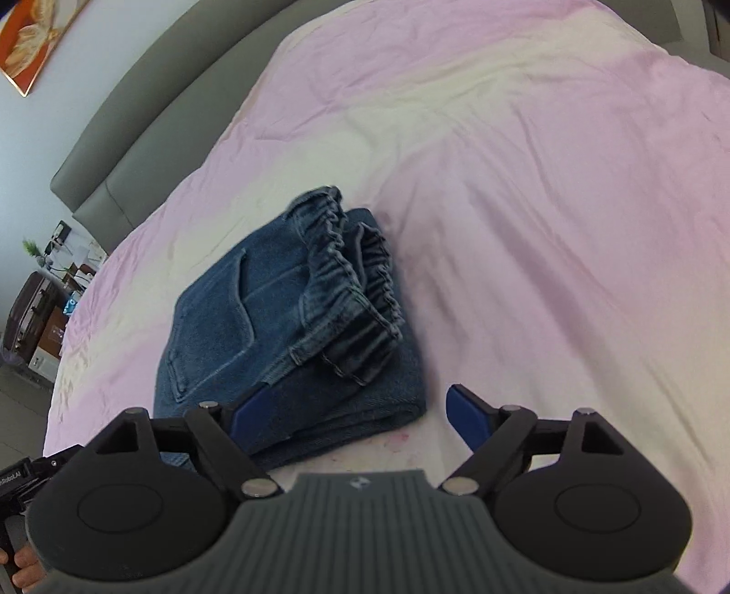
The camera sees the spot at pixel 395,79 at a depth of 412 millimetres.
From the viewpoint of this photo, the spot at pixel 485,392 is 178 millimetres away.
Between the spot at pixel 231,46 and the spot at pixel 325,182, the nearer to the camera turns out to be the spot at pixel 325,182.
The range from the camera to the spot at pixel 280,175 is 462 millimetres.
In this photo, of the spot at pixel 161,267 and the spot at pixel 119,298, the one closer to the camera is the spot at pixel 161,267.
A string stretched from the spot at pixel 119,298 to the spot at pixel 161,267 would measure 222 millimetres.
